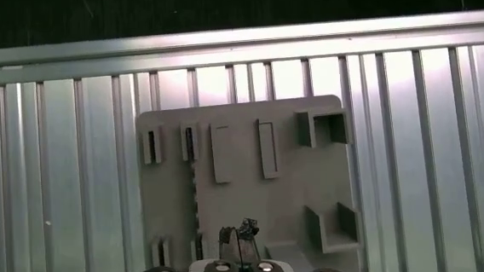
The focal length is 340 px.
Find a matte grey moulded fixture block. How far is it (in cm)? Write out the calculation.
Location: (221, 165)
Opposite edges: (143, 203), (350, 184)
Apparent span = √((350 − 143)² + (203 − 184)²) = 208 px
Physical span ≈ 20.9 cm
Distance from the camera = focal length × physical span ÷ apparent span = 340 × 20.9 ÷ 208 = 34.2 cm
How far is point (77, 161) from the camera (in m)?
0.343
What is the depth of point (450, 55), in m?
0.357
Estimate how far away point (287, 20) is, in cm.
112.4
